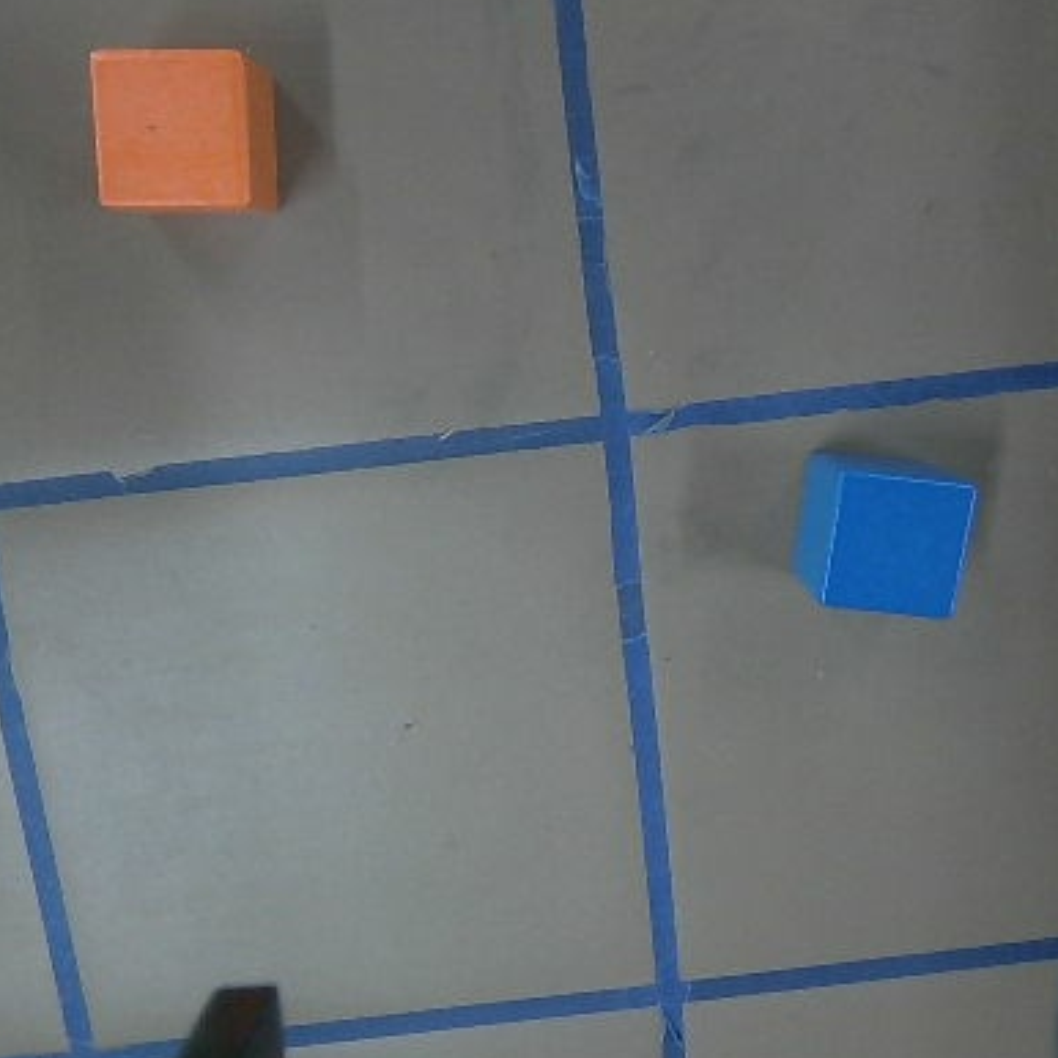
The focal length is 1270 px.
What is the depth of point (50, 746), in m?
0.509
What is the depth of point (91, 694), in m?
0.505
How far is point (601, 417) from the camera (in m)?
0.488
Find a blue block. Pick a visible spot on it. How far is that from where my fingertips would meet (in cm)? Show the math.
Where the fingertips would meet: pixel (661, 1007), depth ≈ 16.0 cm
Blue block: pixel (881, 546), depth ≈ 45.0 cm
Forward = object depth - fingertip depth = 45.0 - 16.0 = 29.0 cm
Right of the fingertips ≈ 9.9 cm
Down from the fingertips ≈ -5.8 cm
Distance = √(forward² + right² + down²) = √(29.0² + 9.9² + (-5.8)²) = 31.2 cm
